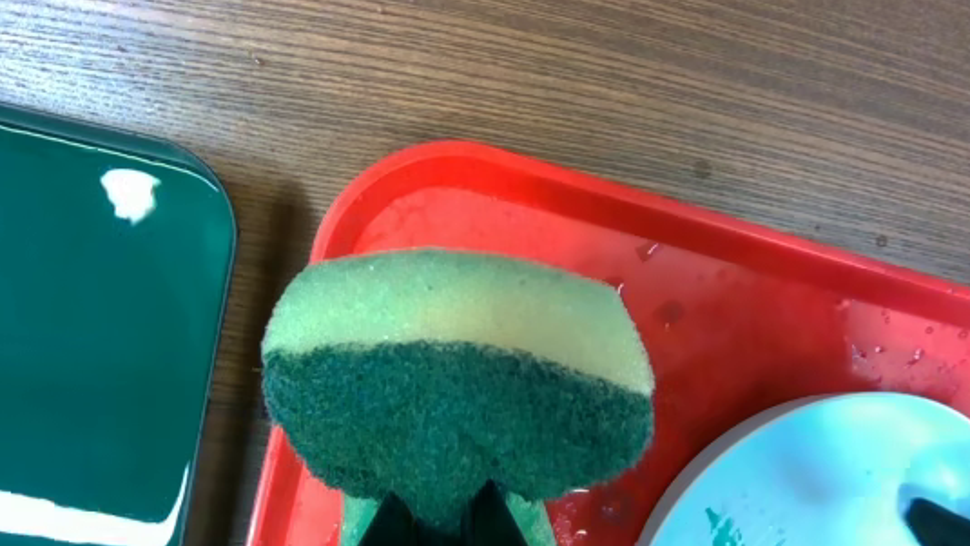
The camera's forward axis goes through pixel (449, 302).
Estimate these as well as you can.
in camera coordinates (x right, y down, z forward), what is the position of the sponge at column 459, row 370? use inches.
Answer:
0.1, 0.4, 3.1
